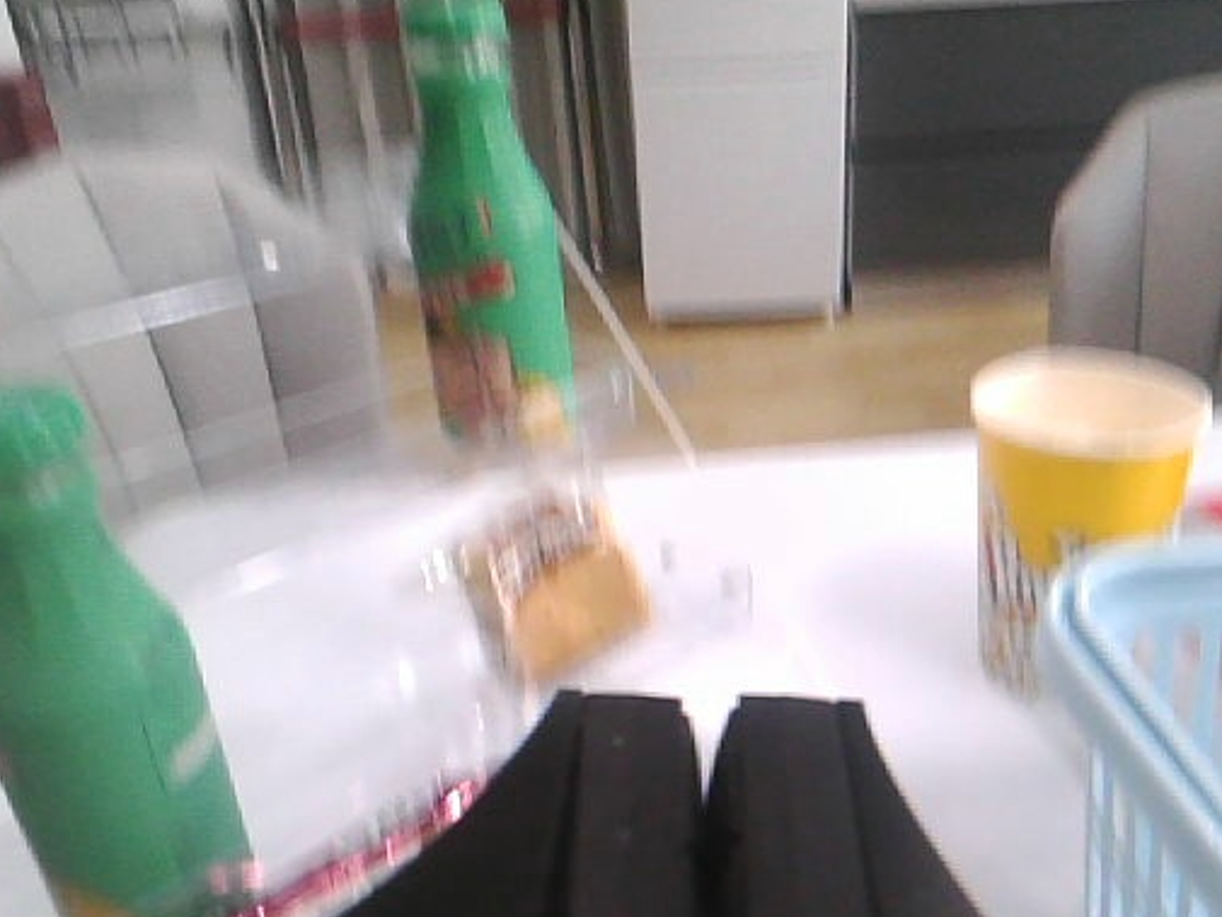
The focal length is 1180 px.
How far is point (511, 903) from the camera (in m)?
0.079
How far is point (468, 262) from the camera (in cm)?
50.2
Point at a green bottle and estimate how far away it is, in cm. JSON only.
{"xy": [88, 683], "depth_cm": 36.1}
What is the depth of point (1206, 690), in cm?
48.7
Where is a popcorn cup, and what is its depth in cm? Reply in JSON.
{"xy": [1131, 436], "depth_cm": 63.5}
